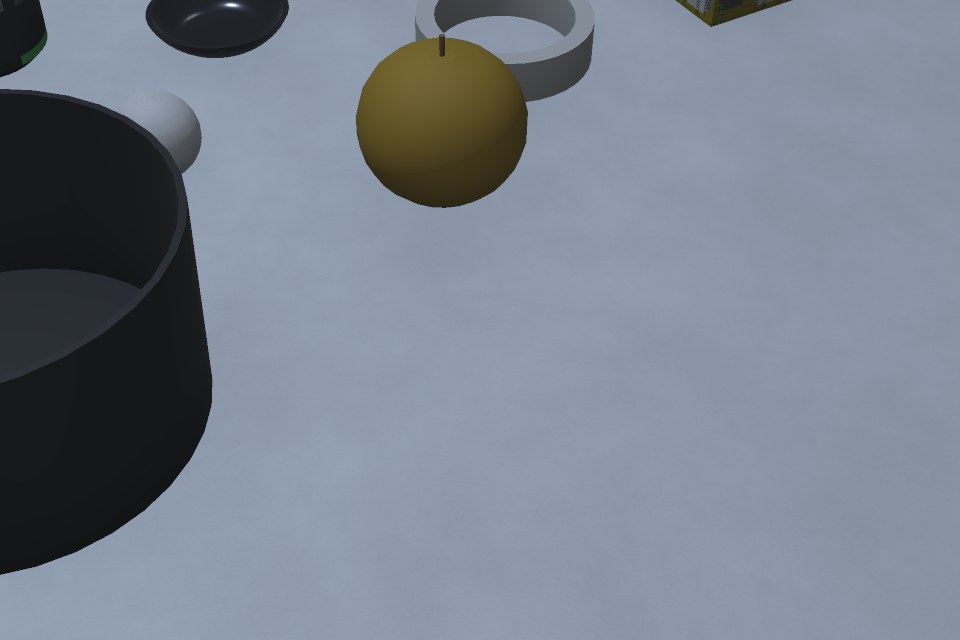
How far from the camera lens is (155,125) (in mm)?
606

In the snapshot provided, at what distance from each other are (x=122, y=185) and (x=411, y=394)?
14.5 centimetres

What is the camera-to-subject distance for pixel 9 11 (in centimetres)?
67.3

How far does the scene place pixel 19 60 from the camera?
692 millimetres

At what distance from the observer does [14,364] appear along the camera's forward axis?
54.2 centimetres

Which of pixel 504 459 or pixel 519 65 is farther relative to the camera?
pixel 519 65

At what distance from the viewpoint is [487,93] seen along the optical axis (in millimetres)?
580

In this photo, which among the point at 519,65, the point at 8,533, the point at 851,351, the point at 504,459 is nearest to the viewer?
the point at 8,533

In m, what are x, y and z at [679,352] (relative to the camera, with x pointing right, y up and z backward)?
(0.085, -0.014, -0.559)

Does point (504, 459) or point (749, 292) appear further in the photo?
point (749, 292)

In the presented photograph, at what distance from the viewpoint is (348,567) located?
478mm

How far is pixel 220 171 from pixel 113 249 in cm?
9.2

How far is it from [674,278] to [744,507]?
0.129 metres

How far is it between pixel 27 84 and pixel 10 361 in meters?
0.210

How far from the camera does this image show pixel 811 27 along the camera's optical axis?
2.452 feet

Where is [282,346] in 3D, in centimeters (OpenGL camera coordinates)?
(-8.3, -1.1, -55.8)

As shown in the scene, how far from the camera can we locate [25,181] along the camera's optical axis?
1.811ft
